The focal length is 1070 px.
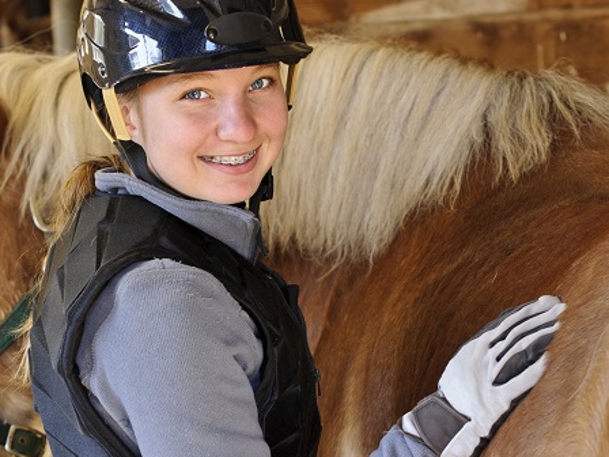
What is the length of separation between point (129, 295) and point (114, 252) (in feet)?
0.24

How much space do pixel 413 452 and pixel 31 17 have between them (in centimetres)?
514

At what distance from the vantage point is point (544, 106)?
187 centimetres

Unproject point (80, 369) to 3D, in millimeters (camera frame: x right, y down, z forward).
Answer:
(-262, 165, 1240)

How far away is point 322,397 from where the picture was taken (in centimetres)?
181

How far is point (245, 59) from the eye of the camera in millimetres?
1352

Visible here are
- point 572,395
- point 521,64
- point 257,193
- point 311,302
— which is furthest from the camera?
point 521,64

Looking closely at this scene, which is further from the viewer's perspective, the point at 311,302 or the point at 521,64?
the point at 521,64

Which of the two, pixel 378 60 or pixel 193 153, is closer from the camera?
pixel 193 153

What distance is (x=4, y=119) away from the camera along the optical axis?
2.16 metres

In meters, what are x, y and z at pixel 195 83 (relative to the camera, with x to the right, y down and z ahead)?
(-0.14, -0.18, 1.35)

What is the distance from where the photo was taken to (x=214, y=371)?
117 cm

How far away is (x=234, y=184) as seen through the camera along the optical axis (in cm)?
138

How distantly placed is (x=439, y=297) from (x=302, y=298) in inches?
19.0

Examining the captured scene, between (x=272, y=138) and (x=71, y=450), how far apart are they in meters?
0.48

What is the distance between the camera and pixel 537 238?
59.3 inches

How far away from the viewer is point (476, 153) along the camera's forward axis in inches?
72.3

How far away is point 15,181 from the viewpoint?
2146 millimetres

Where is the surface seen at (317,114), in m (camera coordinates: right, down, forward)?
(0.02, -0.21, 2.01)

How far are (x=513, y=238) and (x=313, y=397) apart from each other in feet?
1.28

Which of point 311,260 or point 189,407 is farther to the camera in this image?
point 311,260

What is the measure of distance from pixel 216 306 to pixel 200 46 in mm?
339

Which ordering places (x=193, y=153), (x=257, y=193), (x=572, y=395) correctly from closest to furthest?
(x=572, y=395) < (x=193, y=153) < (x=257, y=193)
